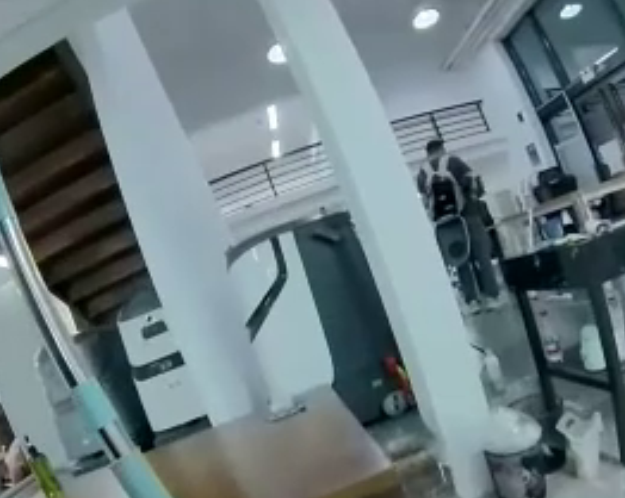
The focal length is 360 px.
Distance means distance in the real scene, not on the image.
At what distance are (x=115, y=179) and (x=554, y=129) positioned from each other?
7.305m

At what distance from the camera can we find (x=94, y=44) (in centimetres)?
157.5

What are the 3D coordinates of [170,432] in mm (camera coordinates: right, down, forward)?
(-897, 1101, 1946)

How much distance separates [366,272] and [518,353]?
101.7 centimetres

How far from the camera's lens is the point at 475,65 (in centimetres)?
724.7

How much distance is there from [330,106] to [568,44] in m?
6.499

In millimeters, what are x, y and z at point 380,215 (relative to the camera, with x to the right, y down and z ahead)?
(236, -120, 1278)

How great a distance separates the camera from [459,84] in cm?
732.0

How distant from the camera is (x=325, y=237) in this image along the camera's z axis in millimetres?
1691

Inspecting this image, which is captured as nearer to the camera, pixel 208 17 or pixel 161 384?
pixel 161 384

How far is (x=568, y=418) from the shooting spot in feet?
3.502

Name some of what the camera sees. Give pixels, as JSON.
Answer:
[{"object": "pole", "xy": [65, 370]}]

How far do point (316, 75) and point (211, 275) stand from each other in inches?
42.94

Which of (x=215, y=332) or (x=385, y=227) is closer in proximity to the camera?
(x=385, y=227)

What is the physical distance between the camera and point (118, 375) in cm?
229.6

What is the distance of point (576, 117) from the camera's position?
560.7 centimetres

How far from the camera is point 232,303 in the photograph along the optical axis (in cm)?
182.7

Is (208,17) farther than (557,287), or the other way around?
(208,17)
